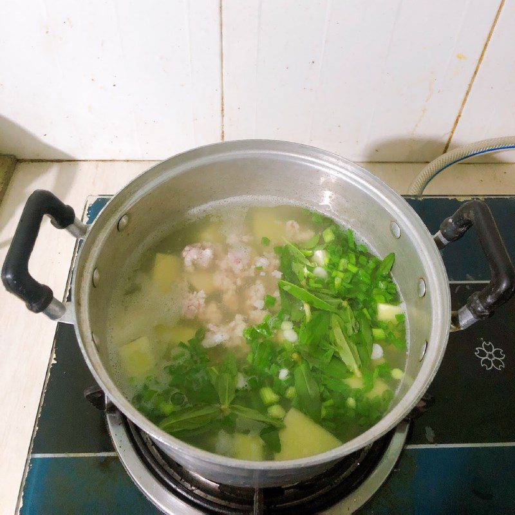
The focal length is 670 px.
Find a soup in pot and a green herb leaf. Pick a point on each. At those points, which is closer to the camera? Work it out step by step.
Soup in pot: pixel (257, 331), depth ≈ 46.2 cm
Green herb leaf: pixel (190, 418), depth ≈ 41.1 cm
Compare the depths: 41.1 < 46.2
Answer: green herb leaf
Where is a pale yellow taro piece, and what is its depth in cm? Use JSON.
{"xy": [303, 437], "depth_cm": 41.6}
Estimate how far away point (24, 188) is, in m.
0.59
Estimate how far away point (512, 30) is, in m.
0.51
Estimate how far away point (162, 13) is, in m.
0.50
